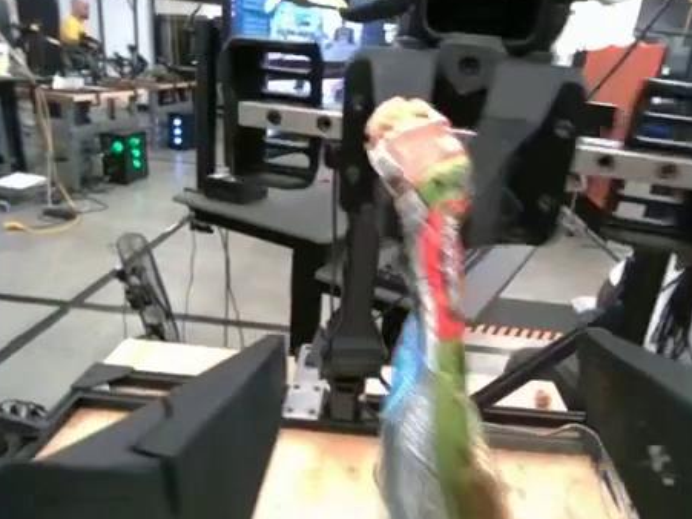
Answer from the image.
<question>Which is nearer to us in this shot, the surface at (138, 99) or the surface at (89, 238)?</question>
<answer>the surface at (89, 238)</answer>
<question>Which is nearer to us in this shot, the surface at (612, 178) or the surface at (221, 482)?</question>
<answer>the surface at (221, 482)</answer>
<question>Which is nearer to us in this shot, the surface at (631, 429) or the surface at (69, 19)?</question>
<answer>the surface at (631, 429)</answer>
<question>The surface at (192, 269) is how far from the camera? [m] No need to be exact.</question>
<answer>roughly 3.3 m</answer>
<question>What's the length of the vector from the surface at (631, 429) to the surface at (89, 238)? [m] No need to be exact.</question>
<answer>roughly 4.1 m</answer>
